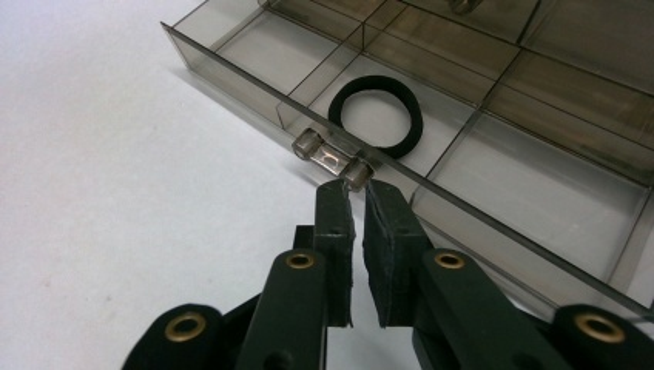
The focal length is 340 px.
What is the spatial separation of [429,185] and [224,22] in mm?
175

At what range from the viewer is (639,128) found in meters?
0.126

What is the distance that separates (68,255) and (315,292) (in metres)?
0.139

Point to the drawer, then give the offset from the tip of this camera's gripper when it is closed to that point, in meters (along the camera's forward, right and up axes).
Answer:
(232,76), offset (0.042, -0.052, 0.056)

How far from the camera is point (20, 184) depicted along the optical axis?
0.163 m

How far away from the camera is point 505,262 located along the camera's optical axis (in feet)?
0.398

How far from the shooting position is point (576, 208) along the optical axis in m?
0.137

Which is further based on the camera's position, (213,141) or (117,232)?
(213,141)

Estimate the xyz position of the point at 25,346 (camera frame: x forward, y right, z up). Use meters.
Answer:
(0.126, -0.114, -0.061)

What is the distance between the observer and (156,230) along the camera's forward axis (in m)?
0.145

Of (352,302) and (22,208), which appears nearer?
(352,302)

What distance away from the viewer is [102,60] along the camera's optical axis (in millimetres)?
204

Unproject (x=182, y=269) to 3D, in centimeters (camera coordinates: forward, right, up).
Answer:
(13.6, -5.8, -3.4)

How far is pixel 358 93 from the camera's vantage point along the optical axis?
0.575 ft

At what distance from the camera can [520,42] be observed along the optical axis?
0.129 metres

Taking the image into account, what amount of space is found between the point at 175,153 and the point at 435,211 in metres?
0.125

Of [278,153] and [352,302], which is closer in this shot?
[352,302]

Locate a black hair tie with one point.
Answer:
(337,116)

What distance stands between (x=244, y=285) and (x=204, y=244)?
0.026 meters
